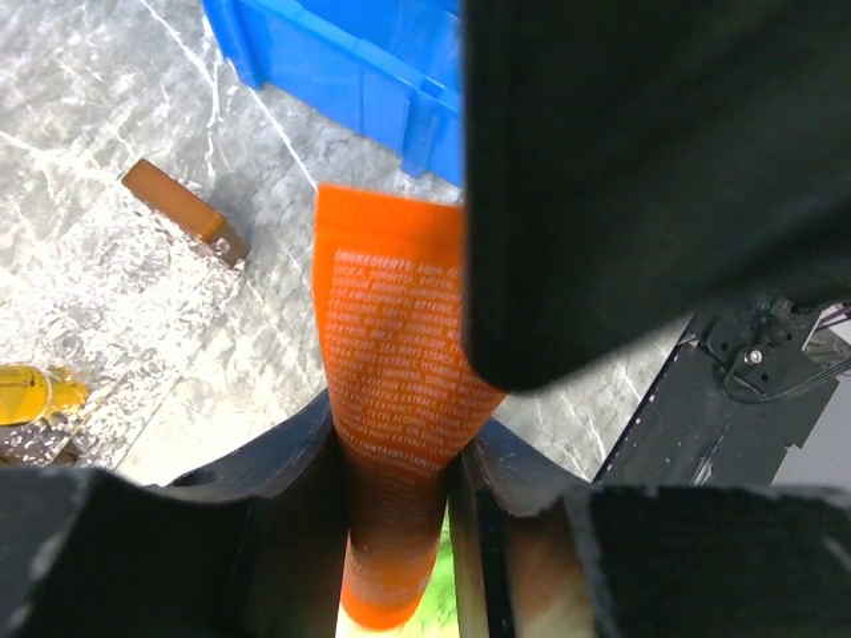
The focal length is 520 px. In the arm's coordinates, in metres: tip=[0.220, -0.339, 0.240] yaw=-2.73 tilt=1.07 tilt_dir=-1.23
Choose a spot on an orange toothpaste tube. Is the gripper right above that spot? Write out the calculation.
Orange toothpaste tube: at (408, 399)
Going straight down, the gripper lands at: (403, 384)
Gap right in the picture ≈ -0.004 m
Gap up in the picture ≈ -0.007 m
Picture right, in the arm's axes = (cos(yaw), sin(yaw)) = (cos(-2.73), sin(-2.73)) = (-0.916, -0.400)
Picture up, in the arm's axes = (-sin(yaw), cos(yaw)) = (0.400, -0.916)
Move = gap right · picture right + gap up · picture up = -0.004 · (-0.916, -0.400) + (-0.007) · (0.400, -0.916) = (0.001, 0.008) m
Goal = tip + move = (0.220, -0.339) + (0.001, 0.008) = (0.221, -0.331) m
Length of the move = √(0.001² + 0.008²) = 0.008 m
Lined up (within 0.02 m)? 0.008 < 0.02, so yes
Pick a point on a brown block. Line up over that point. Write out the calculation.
Brown block: at (142, 180)
Going straight down, the gripper lands at: (403, 384)
Gap right in the picture ≈ -0.135 m
Gap up in the picture ≈ 0.119 m
Picture right, in the arm's axes = (cos(yaw), sin(yaw)) = (cos(-2.73), sin(-2.73)) = (-0.916, -0.400)
Picture up, in the arm's axes = (-sin(yaw), cos(yaw)) = (0.400, -0.916)
Move = gap right · picture right + gap up · picture up = -0.135 · (-0.916, -0.400) + 0.119 · (0.400, -0.916) = (0.171, -0.055) m
Goal = tip + move = (0.220, -0.339) + (0.171, -0.055) = (0.391, -0.394) m
Length of the move = √(0.171² + (-0.055)²) = 0.180 m
Lined up before moving (within 0.02 m)? 0.180 ≥ 0.02, so no
